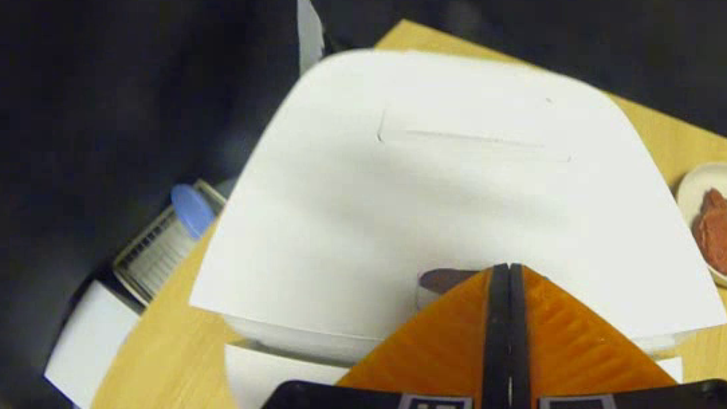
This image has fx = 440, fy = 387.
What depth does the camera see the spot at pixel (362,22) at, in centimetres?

around 84.8 cm

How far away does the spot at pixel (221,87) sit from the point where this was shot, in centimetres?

around 83.4 cm

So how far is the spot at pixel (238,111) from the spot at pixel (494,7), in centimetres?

around 61.2 cm

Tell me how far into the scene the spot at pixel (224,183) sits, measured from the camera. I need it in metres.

around 1.042 m

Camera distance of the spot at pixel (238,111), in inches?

around 36.7 in

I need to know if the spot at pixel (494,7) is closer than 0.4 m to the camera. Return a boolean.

false

